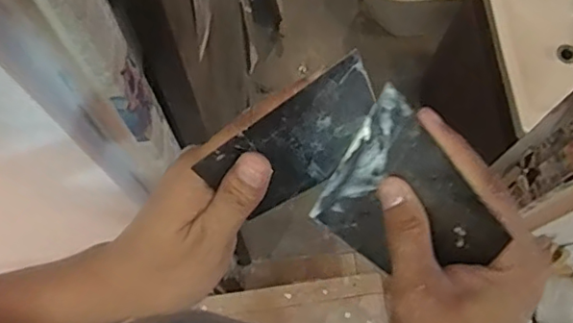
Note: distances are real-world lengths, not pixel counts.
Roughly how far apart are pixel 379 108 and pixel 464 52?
1.75 m

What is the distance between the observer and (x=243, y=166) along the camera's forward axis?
0.29 m

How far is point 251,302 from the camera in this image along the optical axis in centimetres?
141.3

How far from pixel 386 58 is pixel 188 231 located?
2213mm

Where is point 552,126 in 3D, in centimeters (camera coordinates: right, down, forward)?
(51.3, -6.8, 112.6)

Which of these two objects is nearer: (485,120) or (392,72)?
(485,120)

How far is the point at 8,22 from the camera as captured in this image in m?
0.41

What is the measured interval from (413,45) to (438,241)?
2112 millimetres

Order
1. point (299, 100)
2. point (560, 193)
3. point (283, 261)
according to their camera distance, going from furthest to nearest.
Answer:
point (283, 261)
point (560, 193)
point (299, 100)

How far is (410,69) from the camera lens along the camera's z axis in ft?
7.68

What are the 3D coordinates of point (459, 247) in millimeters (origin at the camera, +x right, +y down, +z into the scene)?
(92, 46, 310)

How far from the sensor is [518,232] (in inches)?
11.15

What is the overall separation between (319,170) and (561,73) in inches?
60.98

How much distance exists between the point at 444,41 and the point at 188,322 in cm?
178.8

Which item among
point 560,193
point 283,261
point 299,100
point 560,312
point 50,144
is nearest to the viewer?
point 299,100

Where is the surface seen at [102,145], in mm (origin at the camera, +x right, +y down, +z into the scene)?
(-201, -17, 637)

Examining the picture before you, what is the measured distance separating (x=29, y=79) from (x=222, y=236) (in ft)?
0.84

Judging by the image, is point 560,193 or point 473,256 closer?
point 473,256

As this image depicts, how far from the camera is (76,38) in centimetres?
44.4

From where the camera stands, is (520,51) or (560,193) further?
(520,51)

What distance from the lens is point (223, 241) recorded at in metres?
0.31

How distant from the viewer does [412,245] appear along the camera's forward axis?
1.007ft

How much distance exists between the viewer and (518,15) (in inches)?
67.99
